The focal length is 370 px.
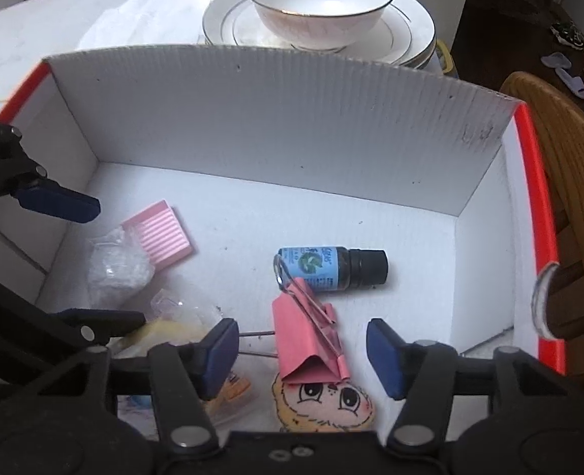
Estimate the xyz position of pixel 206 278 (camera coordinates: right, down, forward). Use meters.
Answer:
(-0.052, 0.025, 0.227)

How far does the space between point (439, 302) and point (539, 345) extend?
11.1 centimetres

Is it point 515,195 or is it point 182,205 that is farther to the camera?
point 182,205

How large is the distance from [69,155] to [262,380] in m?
0.201

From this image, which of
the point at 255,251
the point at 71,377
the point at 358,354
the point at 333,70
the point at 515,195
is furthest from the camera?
the point at 255,251

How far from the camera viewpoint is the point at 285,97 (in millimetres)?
188

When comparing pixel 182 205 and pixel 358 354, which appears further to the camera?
pixel 182 205

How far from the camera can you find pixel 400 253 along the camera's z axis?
9.13 inches

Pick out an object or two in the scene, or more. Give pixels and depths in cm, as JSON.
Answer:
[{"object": "small bottle", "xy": [330, 268], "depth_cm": 20.1}, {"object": "table", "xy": [23, 39], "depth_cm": 40.8}, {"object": "binder clip", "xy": [307, 339], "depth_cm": 16.6}, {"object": "plastic bag", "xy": [117, 270], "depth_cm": 19.0}, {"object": "ridged tile", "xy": [160, 235], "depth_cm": 23.8}, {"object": "bowl", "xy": [320, 6], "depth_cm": 27.7}]

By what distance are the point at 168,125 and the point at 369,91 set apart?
12.6 centimetres

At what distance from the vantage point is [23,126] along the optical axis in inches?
7.09

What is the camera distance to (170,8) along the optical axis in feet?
1.256

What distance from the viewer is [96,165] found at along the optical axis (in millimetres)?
269

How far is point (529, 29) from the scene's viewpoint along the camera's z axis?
66.89 inches

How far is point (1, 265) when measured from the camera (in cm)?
18.1

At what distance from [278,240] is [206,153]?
0.245 feet

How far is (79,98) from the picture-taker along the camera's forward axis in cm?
21.1

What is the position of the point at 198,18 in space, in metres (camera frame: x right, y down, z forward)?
(-0.107, -0.248, 0.370)
